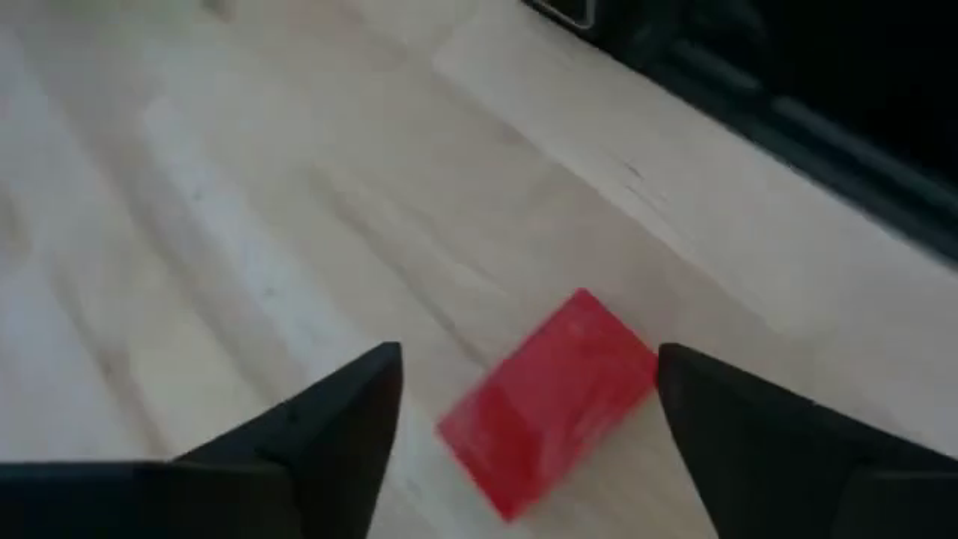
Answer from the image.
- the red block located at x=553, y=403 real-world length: 2.4 inches
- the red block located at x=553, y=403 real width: 1.3 inches
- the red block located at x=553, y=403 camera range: 5.4 inches
